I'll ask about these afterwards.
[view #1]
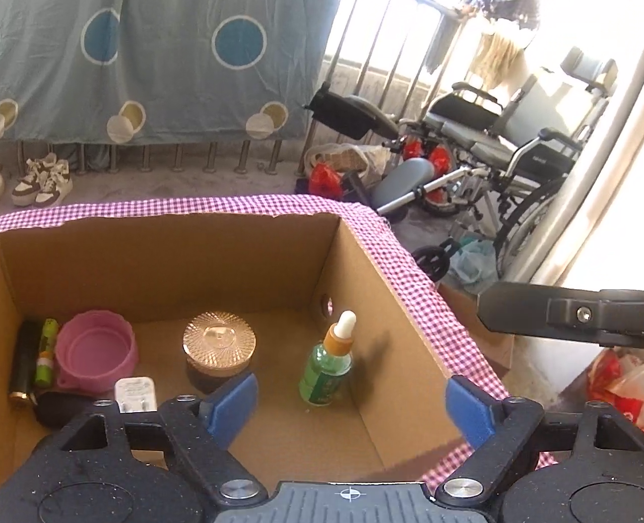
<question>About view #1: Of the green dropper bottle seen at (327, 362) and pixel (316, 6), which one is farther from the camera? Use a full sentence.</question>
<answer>Checking pixel (316, 6) against the green dropper bottle seen at (327, 362), the farther from the camera turns out to be pixel (316, 6).</answer>
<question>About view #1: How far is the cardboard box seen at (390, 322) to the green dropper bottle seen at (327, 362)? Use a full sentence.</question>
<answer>The distance of the cardboard box seen at (390, 322) from the green dropper bottle seen at (327, 362) is about 57 millimeters.</answer>
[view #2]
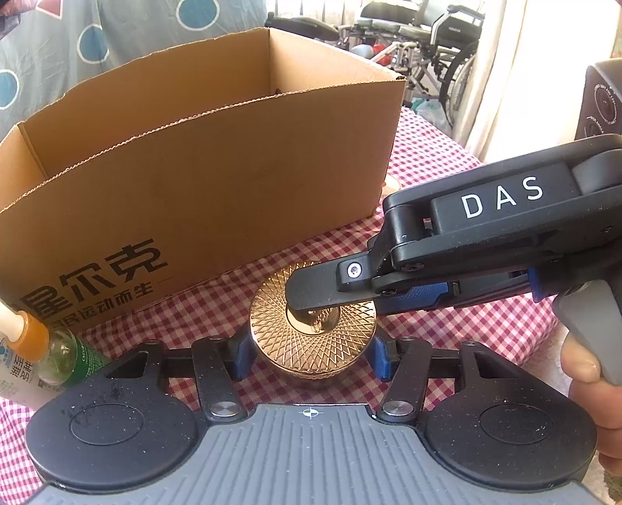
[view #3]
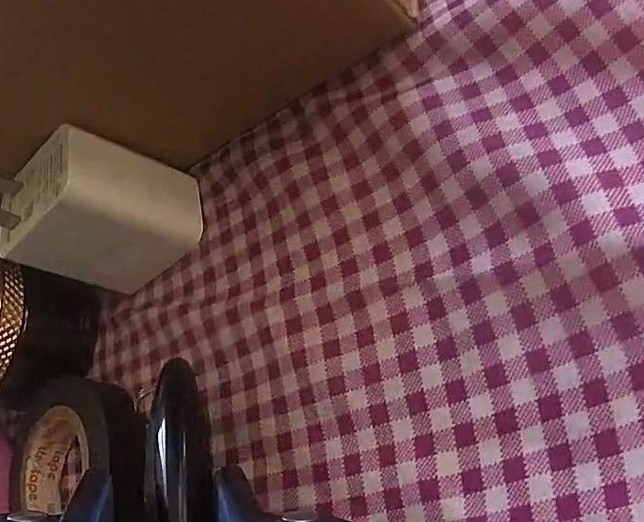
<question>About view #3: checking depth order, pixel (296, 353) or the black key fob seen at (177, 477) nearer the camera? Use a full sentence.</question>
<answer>Between pixel (296, 353) and the black key fob seen at (177, 477), the one closer to the camera is the black key fob seen at (177, 477).</answer>
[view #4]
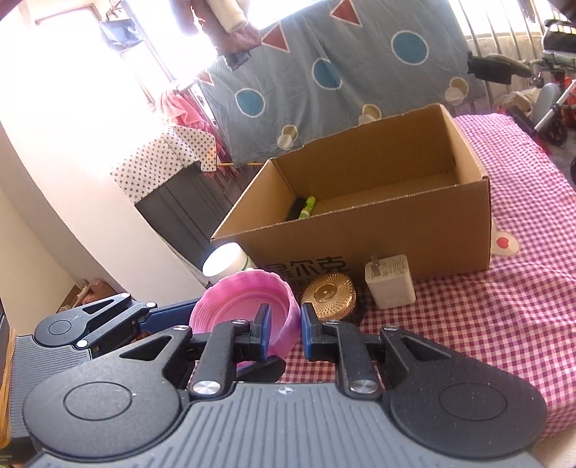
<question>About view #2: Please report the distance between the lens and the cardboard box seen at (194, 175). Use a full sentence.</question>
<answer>In camera coordinates, the cardboard box seen at (194, 175) has a depth of 121 millimeters.</answer>
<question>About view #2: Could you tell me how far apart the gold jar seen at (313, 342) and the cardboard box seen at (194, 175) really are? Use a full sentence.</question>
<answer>The real-world distance between the gold jar seen at (313, 342) and the cardboard box seen at (194, 175) is approximately 90 millimeters.</answer>
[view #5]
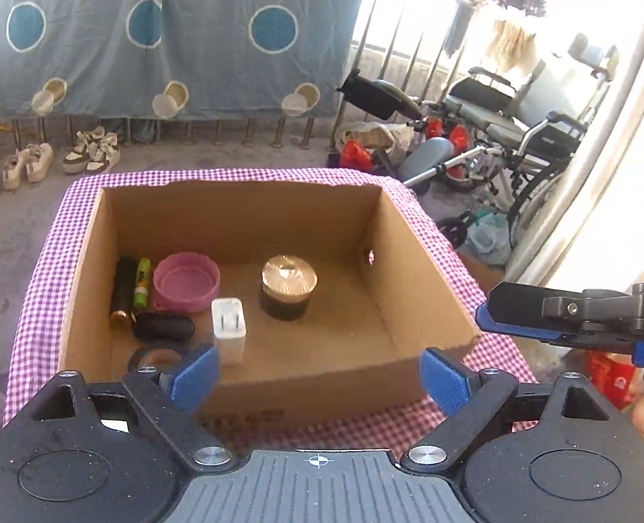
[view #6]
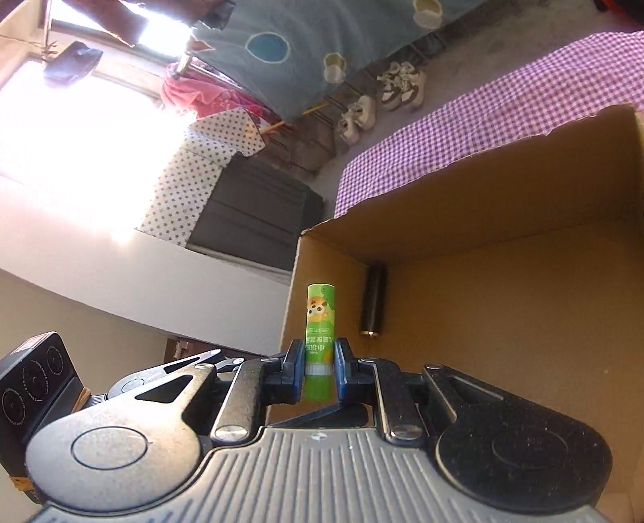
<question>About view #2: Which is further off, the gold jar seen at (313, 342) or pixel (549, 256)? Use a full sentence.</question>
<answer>Looking at the gold jar seen at (313, 342) and pixel (549, 256), the one further back is the gold jar seen at (313, 342).</answer>
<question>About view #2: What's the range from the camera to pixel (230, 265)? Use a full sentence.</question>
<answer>The depth at pixel (230, 265) is 183 millimeters.</answer>
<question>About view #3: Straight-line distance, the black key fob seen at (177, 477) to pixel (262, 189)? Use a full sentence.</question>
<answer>The actual distance between the black key fob seen at (177, 477) and pixel (262, 189) is close to 87 millimeters.</answer>
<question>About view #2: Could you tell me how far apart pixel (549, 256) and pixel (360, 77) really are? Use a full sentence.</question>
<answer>As the crow flies, pixel (549, 256) to pixel (360, 77) is 155 millimeters.</answer>
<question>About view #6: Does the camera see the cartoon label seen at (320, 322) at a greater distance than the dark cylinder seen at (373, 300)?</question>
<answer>no</answer>
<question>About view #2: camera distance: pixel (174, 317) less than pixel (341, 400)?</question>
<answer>no</answer>
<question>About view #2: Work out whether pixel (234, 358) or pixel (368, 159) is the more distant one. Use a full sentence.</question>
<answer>When pixel (234, 358) and pixel (368, 159) are compared by camera distance, the farther is pixel (368, 159).</answer>
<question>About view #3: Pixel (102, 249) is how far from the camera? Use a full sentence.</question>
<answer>From where the picture was taken, pixel (102, 249) is about 198 millimeters away.</answer>
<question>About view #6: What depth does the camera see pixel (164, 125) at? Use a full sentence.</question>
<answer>Pixel (164, 125) appears at a camera distance of 1496 millimeters.</answer>
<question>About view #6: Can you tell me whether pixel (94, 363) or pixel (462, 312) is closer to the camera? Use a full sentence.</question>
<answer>Of the two, pixel (94, 363) and pixel (462, 312), the one nearest the camera is pixel (462, 312).</answer>
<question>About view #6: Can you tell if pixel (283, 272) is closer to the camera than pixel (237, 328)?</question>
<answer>no</answer>
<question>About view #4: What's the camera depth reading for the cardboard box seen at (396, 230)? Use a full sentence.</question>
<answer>From where the picture was taken, the cardboard box seen at (396, 230) is about 226 millimeters away.</answer>
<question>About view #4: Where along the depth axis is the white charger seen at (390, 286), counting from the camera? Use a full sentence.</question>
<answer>The camera sees the white charger seen at (390, 286) at a depth of 239 millimeters.</answer>
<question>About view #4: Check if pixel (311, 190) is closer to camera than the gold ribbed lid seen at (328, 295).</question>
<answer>no</answer>
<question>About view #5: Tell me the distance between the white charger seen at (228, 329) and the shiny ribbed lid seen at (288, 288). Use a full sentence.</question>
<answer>A string stretched from the white charger seen at (228, 329) to the shiny ribbed lid seen at (288, 288) would measure 79 millimeters.</answer>
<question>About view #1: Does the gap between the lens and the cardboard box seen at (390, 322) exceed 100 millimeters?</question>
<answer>yes</answer>
